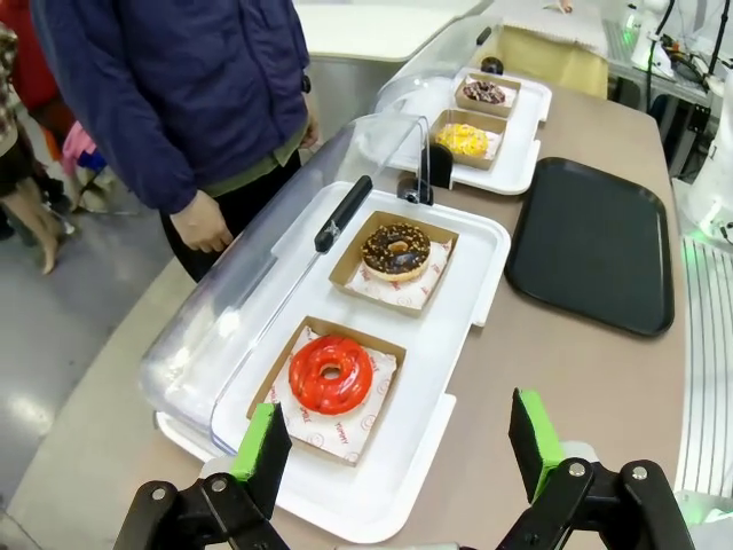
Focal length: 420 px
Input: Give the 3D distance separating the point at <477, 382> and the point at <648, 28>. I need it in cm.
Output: 188.8 cm
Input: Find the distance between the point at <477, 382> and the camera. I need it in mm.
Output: 458 mm
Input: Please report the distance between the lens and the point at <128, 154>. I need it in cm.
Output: 54.6 cm
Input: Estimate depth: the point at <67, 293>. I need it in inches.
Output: 72.7 in
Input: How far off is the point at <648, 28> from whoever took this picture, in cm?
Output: 129.4 cm
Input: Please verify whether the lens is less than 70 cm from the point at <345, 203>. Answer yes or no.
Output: yes
